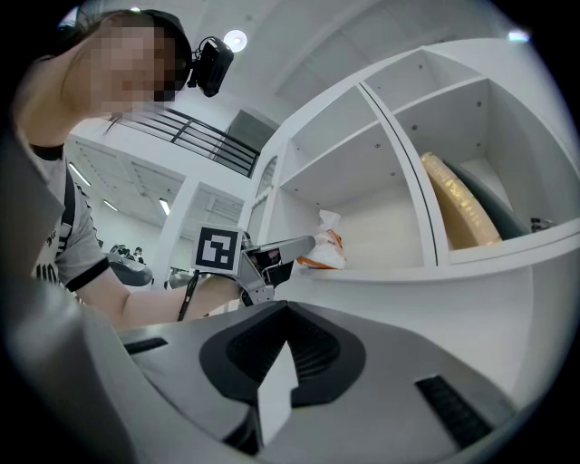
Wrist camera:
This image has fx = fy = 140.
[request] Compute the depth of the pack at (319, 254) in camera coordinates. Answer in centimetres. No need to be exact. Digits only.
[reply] 24
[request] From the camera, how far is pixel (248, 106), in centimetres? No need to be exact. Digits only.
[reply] 228
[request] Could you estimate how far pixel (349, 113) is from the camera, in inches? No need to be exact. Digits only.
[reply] 16
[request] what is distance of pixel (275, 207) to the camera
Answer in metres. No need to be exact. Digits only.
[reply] 0.48
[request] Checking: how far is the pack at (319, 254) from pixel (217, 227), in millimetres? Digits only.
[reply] 168
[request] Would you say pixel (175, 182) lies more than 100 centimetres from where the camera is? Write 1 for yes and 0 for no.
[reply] 1
